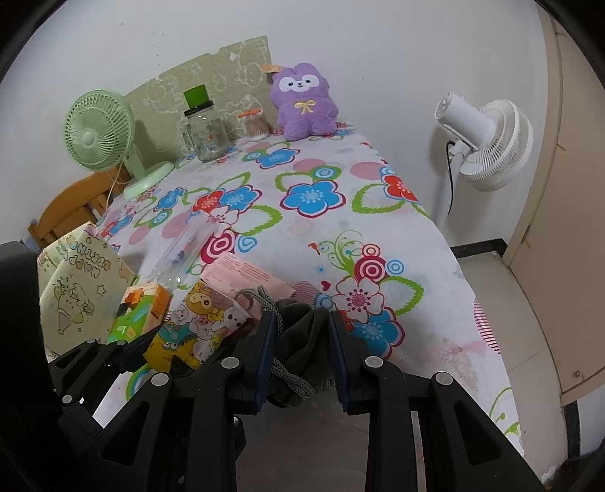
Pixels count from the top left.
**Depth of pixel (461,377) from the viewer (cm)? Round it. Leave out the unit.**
11

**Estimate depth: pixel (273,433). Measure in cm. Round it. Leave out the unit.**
12

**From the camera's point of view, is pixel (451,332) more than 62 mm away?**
Yes.

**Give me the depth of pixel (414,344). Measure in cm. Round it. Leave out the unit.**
14

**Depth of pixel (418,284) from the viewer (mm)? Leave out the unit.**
171

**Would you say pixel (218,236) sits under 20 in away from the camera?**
Yes.

